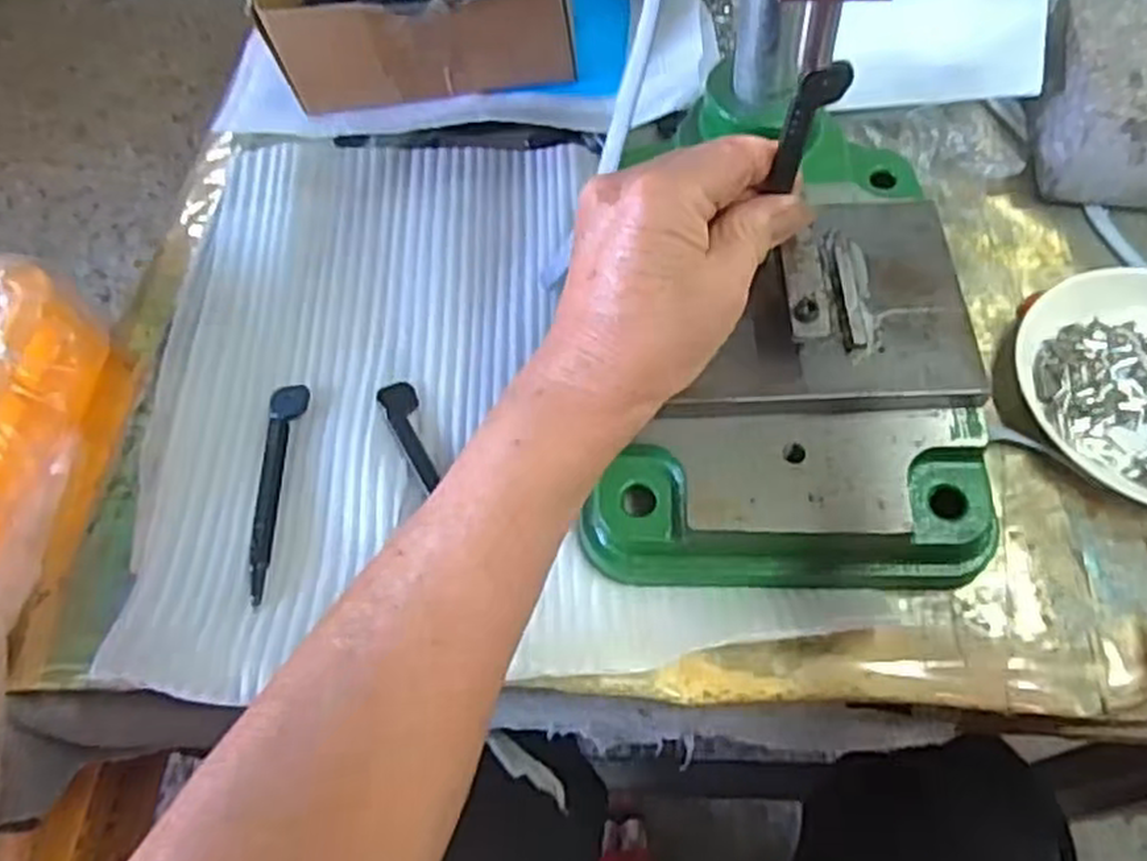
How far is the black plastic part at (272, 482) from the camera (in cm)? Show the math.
Edges: (301, 385), (251, 604)
Actual span ≈ 9.6 cm
Apparent span = √((301 - 251)² + (604 - 385)²) = 225 px
Focal length ≈ 880 px
Depth = focal length · actual span / apparent span = 880 · 9.6 / 225 = 37.5 cm
